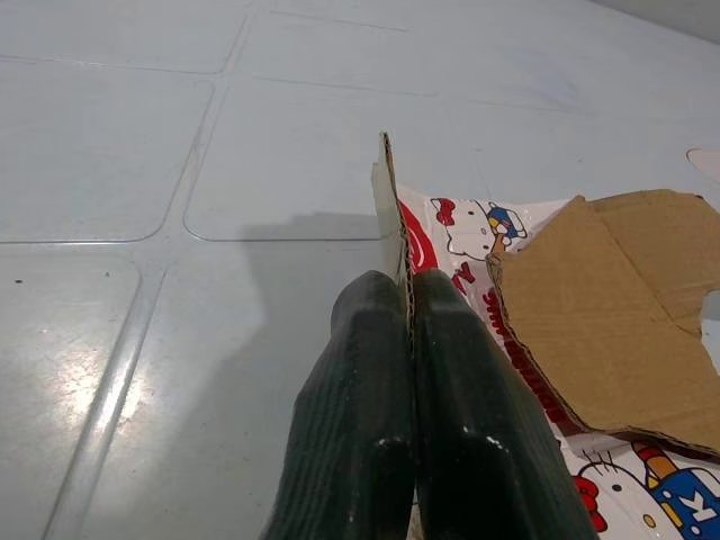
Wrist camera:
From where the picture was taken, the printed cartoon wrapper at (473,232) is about 15.8 centimetres away.
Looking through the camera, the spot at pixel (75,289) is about 12.0 centimetres away.
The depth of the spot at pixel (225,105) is 19.6 centimetres.
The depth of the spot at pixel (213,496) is 9.2 centimetres.
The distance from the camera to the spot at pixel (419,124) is 21.9 centimetres.
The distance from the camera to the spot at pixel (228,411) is 10.5 centimetres.
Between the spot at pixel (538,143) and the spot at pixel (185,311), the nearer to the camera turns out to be the spot at pixel (185,311).
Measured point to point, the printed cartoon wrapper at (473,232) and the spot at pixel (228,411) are 9.8 centimetres apart.
